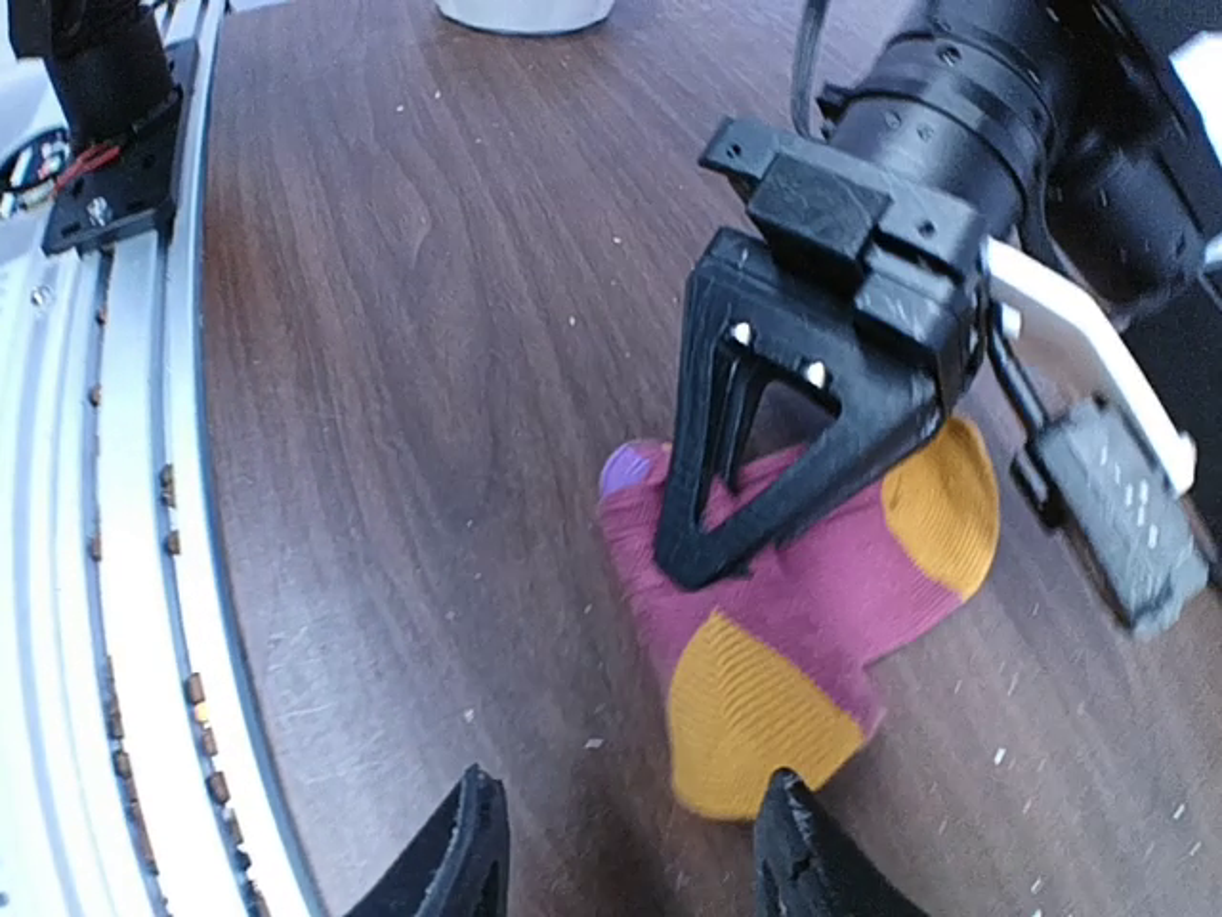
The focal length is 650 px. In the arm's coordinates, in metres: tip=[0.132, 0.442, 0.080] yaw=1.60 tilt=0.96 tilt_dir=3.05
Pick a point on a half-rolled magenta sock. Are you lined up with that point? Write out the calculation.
Half-rolled magenta sock: at (760, 658)
Where the gripper would land if lowered straight down: (583, 802)
Gap right in the image ≈ 0.035 m
Gap up in the image ≈ 0.031 m
Image right, in the arm's axes = (cos(yaw), sin(yaw)) = (cos(1.60), sin(1.60)) = (-0.029, 1.000)
Image up, in the arm's axes = (-sin(yaw), cos(yaw)) = (-1.000, -0.029)
Move = gap right × image right + gap up × image up = 0.035 × (-0.029, 1.000) + 0.031 × (-1.000, -0.029) = (-0.032, 0.034) m
Goal = tip + move = (0.132, 0.442) + (-0.032, 0.034) = (0.100, 0.476) m
Distance to move = √((-0.032)² + 0.034²) = 0.047 m
Lined up (within 0.02 m)? 0.047 ≥ 0.02, so no
